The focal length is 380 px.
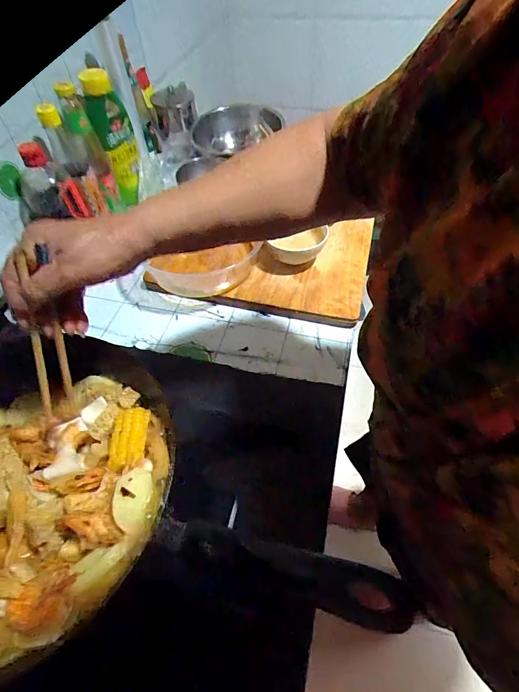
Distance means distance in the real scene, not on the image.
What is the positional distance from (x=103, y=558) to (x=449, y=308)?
0.34 meters

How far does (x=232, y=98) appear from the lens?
4.697ft

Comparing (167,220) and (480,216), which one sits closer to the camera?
(480,216)

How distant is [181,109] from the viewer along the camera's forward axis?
85.2 centimetres

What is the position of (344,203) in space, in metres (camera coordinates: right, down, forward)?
(0.083, -0.137, 0.370)

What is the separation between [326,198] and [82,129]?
57.6cm

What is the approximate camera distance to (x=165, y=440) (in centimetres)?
38.6

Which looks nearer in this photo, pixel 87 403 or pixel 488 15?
pixel 488 15

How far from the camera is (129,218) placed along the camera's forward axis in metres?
0.34

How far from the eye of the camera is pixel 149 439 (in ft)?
1.28

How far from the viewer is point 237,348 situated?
0.63m

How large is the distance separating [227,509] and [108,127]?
28.40 inches

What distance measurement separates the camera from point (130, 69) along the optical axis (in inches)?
29.81

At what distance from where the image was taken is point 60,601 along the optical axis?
310 millimetres

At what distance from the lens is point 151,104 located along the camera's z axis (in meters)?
0.83

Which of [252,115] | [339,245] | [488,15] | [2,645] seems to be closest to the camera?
[488,15]

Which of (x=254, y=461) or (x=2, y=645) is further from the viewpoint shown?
(x=254, y=461)

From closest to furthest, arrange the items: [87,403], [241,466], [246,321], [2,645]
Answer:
1. [2,645]
2. [87,403]
3. [241,466]
4. [246,321]

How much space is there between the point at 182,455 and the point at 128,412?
0.440 ft

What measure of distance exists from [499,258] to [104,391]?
39.8cm

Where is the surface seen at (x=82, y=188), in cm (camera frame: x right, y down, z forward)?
(-31.4, -27.9, 67.8)

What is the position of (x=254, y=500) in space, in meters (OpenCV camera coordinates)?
(-0.007, 0.205, 0.506)

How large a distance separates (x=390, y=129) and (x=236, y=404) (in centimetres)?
40.2
